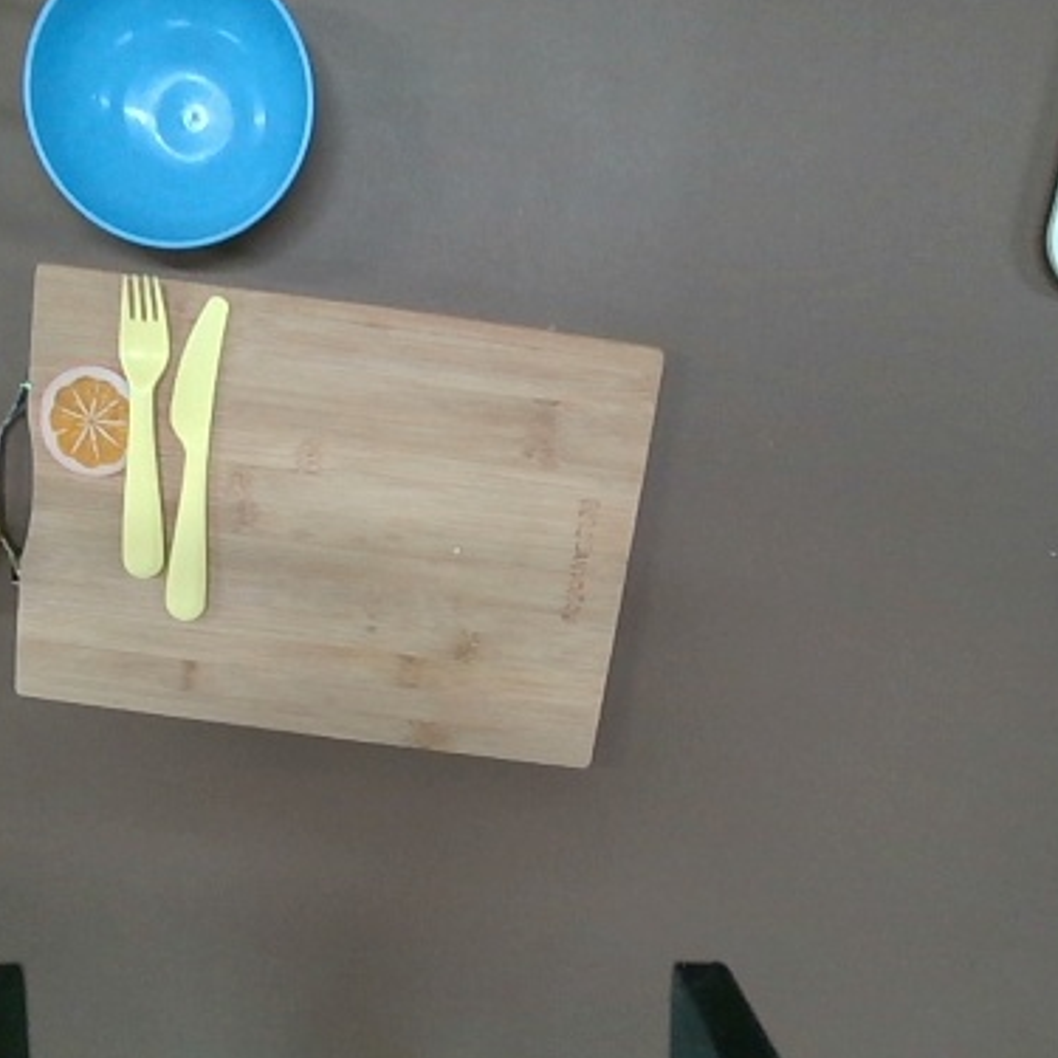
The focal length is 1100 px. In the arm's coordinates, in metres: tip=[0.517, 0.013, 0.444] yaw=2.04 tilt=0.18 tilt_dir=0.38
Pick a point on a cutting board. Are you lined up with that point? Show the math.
Cutting board: at (427, 478)
Where the gripper would land: (414, 473)
Offset right in the image ≈ 0.007 m
Offset up in the image ≈ -0.002 m
Image right, in the arm's axes = (cos(yaw), sin(yaw)) = (cos(2.04), sin(2.04)) = (-0.452, 0.892)
Image up, in the arm's axes = (-sin(yaw), cos(yaw)) = (-0.892, -0.452)
Move = offset right × image right + offset up × image up = 0.007 × (-0.452, 0.892) + (-0.002) × (-0.892, -0.452) = (-0.001, 0.007) m
New position = tip + move = (0.517, 0.013) + (-0.001, 0.007) = (0.516, 0.020) m
Distance to move = √((-0.001)² + 0.007²) = 0.007 m
Lined up (within 0.02 m)? 0.007 < 0.02, so yes
